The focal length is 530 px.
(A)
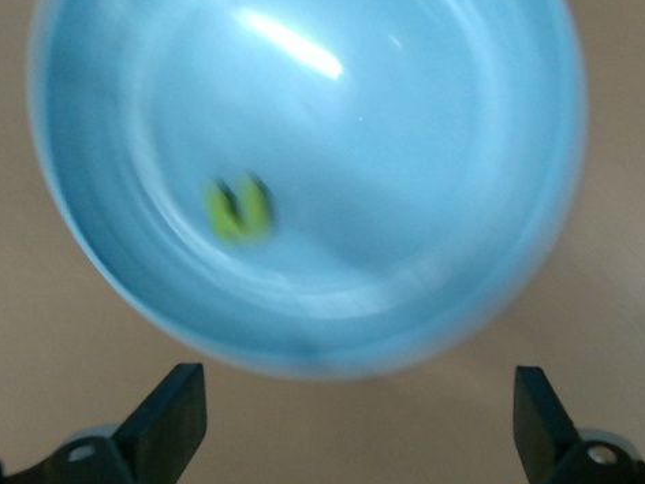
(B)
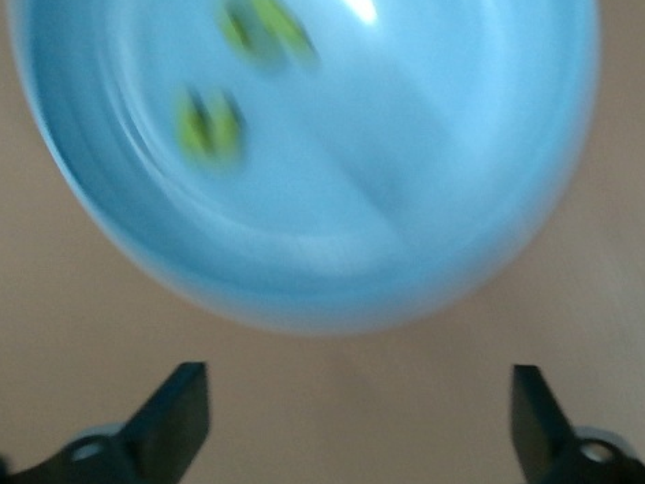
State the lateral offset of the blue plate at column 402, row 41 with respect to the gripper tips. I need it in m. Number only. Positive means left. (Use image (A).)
-0.014
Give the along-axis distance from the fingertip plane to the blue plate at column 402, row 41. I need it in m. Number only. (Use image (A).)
0.057
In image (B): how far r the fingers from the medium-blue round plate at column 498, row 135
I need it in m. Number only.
0.103
